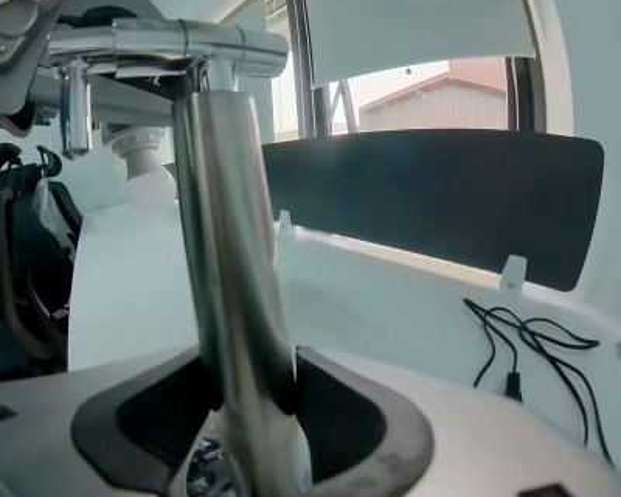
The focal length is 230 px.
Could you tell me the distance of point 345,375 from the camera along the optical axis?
80 millimetres

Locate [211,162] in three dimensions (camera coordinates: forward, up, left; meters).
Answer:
(0.067, 0.028, 0.031)

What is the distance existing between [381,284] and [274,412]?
342 mm

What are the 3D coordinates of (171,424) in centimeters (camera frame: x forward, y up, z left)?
(6.6, -6.8, 4.9)

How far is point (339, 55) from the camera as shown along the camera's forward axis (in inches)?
25.42

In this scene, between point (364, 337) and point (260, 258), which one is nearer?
point (260, 258)

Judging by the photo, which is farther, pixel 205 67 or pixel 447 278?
pixel 447 278

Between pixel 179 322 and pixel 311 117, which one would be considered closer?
pixel 179 322

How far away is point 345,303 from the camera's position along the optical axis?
0.354 metres

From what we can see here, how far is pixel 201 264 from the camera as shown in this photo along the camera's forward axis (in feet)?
0.238

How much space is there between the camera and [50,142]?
0.914m

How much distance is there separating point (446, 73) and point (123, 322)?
111.2 centimetres

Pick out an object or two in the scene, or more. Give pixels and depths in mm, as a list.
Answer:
- upright pole [235,295]: 74 mm

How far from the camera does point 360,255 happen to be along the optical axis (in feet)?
1.696

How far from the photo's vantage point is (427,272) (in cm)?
43.8

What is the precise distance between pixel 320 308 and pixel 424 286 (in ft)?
0.615

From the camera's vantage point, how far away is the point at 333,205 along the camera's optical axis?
561 mm

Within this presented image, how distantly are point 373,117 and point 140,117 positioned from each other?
981 millimetres
